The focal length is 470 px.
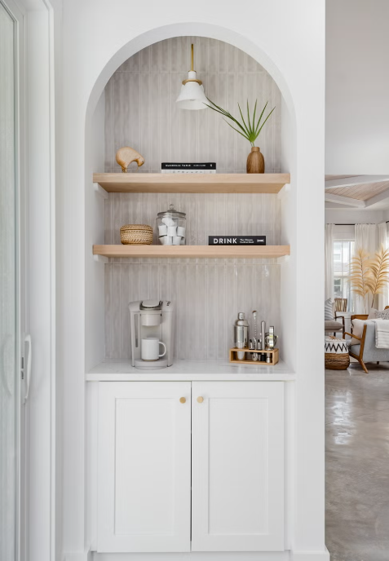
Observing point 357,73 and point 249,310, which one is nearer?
point 249,310

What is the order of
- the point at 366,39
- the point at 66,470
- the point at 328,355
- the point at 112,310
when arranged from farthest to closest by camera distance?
the point at 328,355, the point at 366,39, the point at 112,310, the point at 66,470

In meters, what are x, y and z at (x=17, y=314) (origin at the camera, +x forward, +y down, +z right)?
(1.83, 0.13, -0.69)

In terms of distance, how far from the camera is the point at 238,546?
2.15m

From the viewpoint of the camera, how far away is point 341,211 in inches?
419

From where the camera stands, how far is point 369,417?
4.71 m

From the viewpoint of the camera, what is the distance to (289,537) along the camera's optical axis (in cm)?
216

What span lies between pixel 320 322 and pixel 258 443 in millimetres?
633

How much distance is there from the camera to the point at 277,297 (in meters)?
2.61

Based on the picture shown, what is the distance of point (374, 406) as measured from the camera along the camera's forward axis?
200 inches

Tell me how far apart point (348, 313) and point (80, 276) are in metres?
9.23

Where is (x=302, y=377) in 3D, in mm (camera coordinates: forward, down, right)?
(2143, 445, 496)

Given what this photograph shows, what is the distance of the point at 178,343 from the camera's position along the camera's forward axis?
262 cm

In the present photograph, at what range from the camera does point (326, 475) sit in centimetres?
329

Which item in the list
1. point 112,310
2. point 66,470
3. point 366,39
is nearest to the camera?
point 66,470

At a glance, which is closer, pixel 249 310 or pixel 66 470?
pixel 66 470

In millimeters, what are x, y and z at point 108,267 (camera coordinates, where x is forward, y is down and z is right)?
(2613, -71, -485)

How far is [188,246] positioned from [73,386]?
2.74 ft

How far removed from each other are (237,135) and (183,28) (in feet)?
2.12

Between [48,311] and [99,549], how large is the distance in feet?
3.74

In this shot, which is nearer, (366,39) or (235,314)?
(235,314)

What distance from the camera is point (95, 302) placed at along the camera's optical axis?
92.7 inches

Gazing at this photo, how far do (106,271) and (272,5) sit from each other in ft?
5.10
